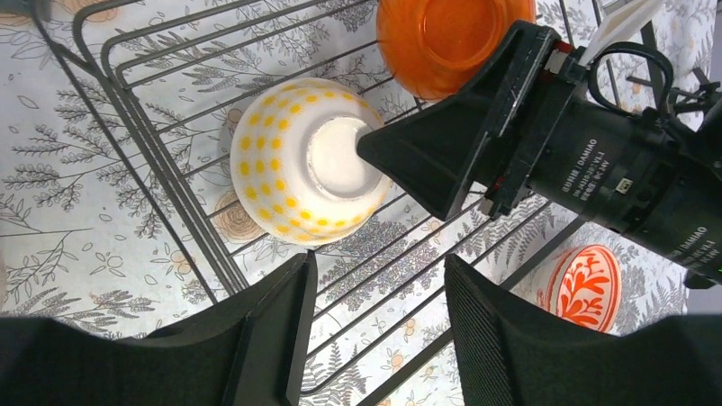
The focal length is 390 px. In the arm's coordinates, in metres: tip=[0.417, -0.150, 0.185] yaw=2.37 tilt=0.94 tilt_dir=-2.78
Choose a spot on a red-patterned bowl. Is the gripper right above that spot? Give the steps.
Red-patterned bowl: pixel (576, 278)
Going straight down, the gripper lands at: (292, 230)
Gap right in the image ≈ 0.355 m
Gap up in the image ≈ -0.081 m
Image right, in the arm's axes = (cos(yaw), sin(yaw)) = (cos(2.37), sin(2.37)) = (-0.717, 0.697)
Image up, in the arm's axes = (-sin(yaw), cos(yaw)) = (-0.697, -0.717)
Move = gap right × image right + gap up × image up = 0.355 × (-0.717, 0.697) + (-0.081) × (-0.697, -0.717) = (-0.198, 0.306) m
Target = tip + move = (0.417, -0.150) + (-0.198, 0.306) = (0.219, 0.156) m
Length of the move = √((-0.198)² + 0.306²) = 0.364 m
Lined up (within 0.02 m)? 0.364 ≥ 0.02, so no
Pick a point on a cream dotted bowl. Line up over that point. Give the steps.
Cream dotted bowl: pixel (311, 191)
Going straight down, the gripper lands at: (292, 230)
Gap right in the image ≈ 0.007 m
Gap up in the image ≈ 0.025 m
Image right, in the arm's axes = (cos(yaw), sin(yaw)) = (cos(2.37), sin(2.37)) = (-0.717, 0.697)
Image up, in the arm's axes = (-sin(yaw), cos(yaw)) = (-0.697, -0.717)
Move = gap right × image right + gap up × image up = 0.007 × (-0.717, 0.697) + 0.025 × (-0.697, -0.717) = (-0.022, -0.013) m
Target = tip + move = (0.417, -0.150) + (-0.022, -0.013) = (0.395, -0.163) m
Length of the move = √((-0.022)² + (-0.013)²) = 0.026 m
Lined up to begin with (within 0.02 m)? 0.026 ≥ 0.02, so no
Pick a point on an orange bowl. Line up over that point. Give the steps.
Orange bowl: pixel (441, 24)
Going straight down, the gripper lands at: (292, 230)
Gap right in the image ≈ 0.086 m
Gap up in the image ≈ 0.131 m
Image right, in the arm's axes = (cos(yaw), sin(yaw)) = (cos(2.37), sin(2.37)) = (-0.717, 0.697)
Image up, in the arm's axes = (-sin(yaw), cos(yaw)) = (-0.697, -0.717)
Move = gap right × image right + gap up × image up = 0.086 × (-0.717, 0.697) + 0.131 × (-0.697, -0.717) = (-0.153, -0.034) m
Target = tip + move = (0.417, -0.150) + (-0.153, -0.034) = (0.264, -0.184) m
Length of the move = √((-0.153)² + (-0.034)²) = 0.157 m
Lined up to begin with (within 0.02 m)? 0.157 ≥ 0.02, so no
